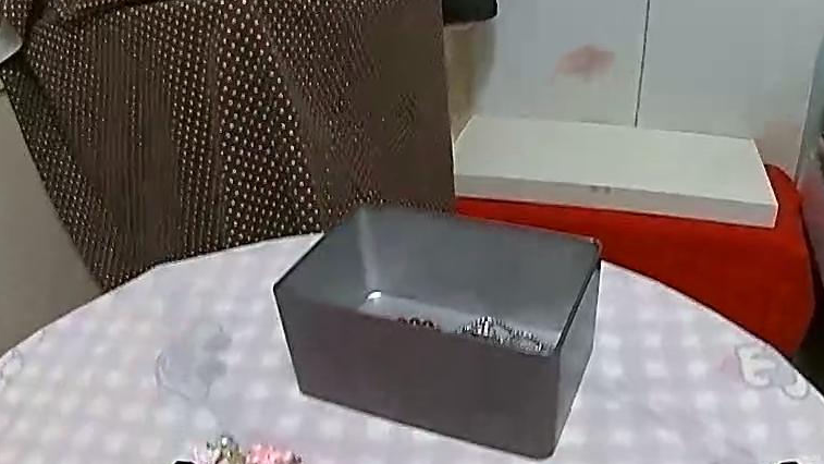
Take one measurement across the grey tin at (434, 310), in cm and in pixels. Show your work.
Actual span ≈ 11.8 cm
Endpoints: (412, 427), (453, 212)
Apparent span = √((453 − 412)² + (427 − 212)²) = 219 px
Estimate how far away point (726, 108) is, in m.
1.351
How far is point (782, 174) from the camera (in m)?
1.363
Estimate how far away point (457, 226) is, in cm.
36.6
